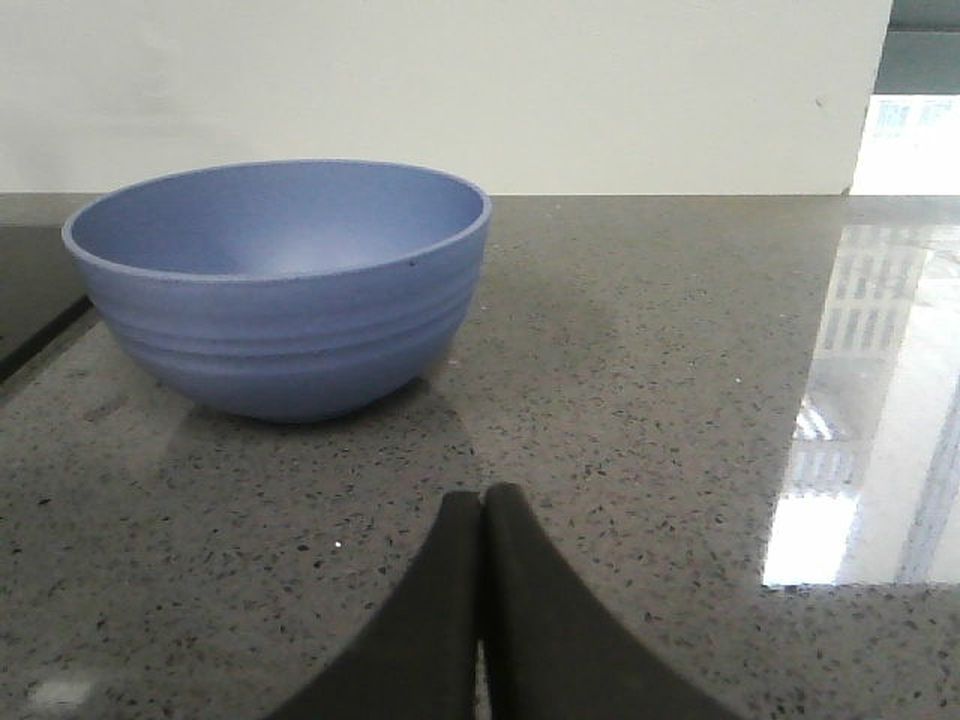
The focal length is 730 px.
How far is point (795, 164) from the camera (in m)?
0.588
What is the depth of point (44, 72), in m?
0.516
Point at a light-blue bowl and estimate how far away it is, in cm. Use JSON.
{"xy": [288, 291], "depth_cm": 20.9}
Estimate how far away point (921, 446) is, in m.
0.265
